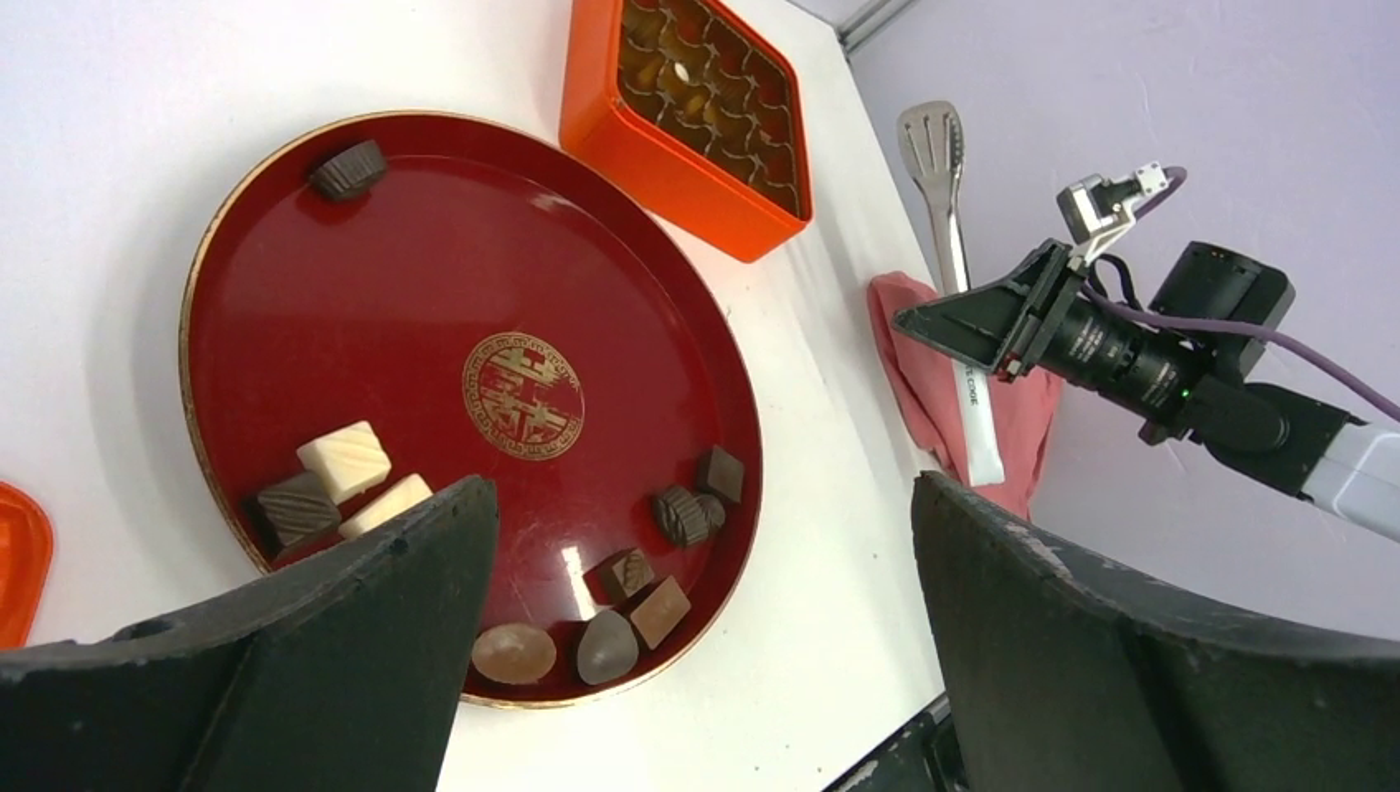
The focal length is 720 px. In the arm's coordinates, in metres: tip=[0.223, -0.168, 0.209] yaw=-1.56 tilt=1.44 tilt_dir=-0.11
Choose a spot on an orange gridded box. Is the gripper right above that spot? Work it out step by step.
Orange gridded box: at (682, 114)
Where the gripper would land: (372, 632)
Gap right in the picture ≈ 0.128 m
Gap up in the picture ≈ 0.372 m
Picture right, in the arm's axes = (cos(yaw), sin(yaw)) = (cos(-1.56), sin(-1.56)) = (0.011, -1.000)
Picture up, in the arm's axes = (-sin(yaw), cos(yaw)) = (1.000, 0.011)
Move = gap right · picture right + gap up · picture up = 0.128 · (0.011, -1.000) + 0.372 · (1.000, 0.011) = (0.373, -0.124) m
New position = tip + move = (0.223, -0.168) + (0.373, -0.124) = (0.596, -0.292) m
Length of the move = √(0.373² + (-0.124)²) = 0.393 m
Lined up (within 0.02 m)? 0.393 ≥ 0.02, so no
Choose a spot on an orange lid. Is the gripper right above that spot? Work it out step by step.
Orange lid: at (27, 535)
Where the gripper would land: (372, 632)
Gap right in the picture ≈ -0.109 m
Gap up in the picture ≈ 0.015 m
Picture right, in the arm's axes = (cos(yaw), sin(yaw)) = (cos(-1.56), sin(-1.56)) = (0.011, -1.000)
Picture up, in the arm's axes = (-sin(yaw), cos(yaw)) = (1.000, 0.011)
Move = gap right · picture right + gap up · picture up = -0.109 · (0.011, -1.000) + 0.015 · (1.000, 0.011) = (0.014, 0.109) m
New position = tip + move = (0.223, -0.168) + (0.014, 0.109) = (0.237, -0.059) m
Length of the move = √(0.014² + 0.109²) = 0.110 m
Lined up (within 0.02 m)? 0.110 ≥ 0.02, so no
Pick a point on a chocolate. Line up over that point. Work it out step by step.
Chocolate: at (662, 609)
Where the gripper would land: (372, 632)
Gap right in the picture ≈ 0.131 m
Gap up in the picture ≈ 0.025 m
Picture right, in the arm's axes = (cos(yaw), sin(yaw)) = (cos(-1.56), sin(-1.56)) = (0.011, -1.000)
Picture up, in the arm's axes = (-sin(yaw), cos(yaw)) = (1.000, 0.011)
Move = gap right · picture right + gap up · picture up = 0.131 · (0.011, -1.000) + 0.025 · (1.000, 0.011) = (0.026, -0.131) m
New position = tip + move = (0.223, -0.168) + (0.026, -0.131) = (0.249, -0.299) m
Length of the move = √(0.026² + (-0.131)²) = 0.134 m
Already lined up (within 0.02 m)? 0.134 ≥ 0.02, so no
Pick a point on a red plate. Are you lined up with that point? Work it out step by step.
Red plate: at (377, 304)
Where the gripper would land: (372, 632)
Gap right in the picture ≈ -0.029 m
Gap up in the picture ≈ 0.141 m
Picture right, in the arm's axes = (cos(yaw), sin(yaw)) = (cos(-1.56), sin(-1.56)) = (0.011, -1.000)
Picture up, in the arm's axes = (-sin(yaw), cos(yaw)) = (1.000, 0.011)
Move = gap right · picture right + gap up · picture up = -0.029 · (0.011, -1.000) + 0.141 · (1.000, 0.011) = (0.141, 0.031) m
New position = tip + move = (0.223, -0.168) + (0.141, 0.031) = (0.364, -0.137) m
Length of the move = √(0.141² + 0.031²) = 0.144 m
Lined up (within 0.02 m)? 0.144 ≥ 0.02, so no
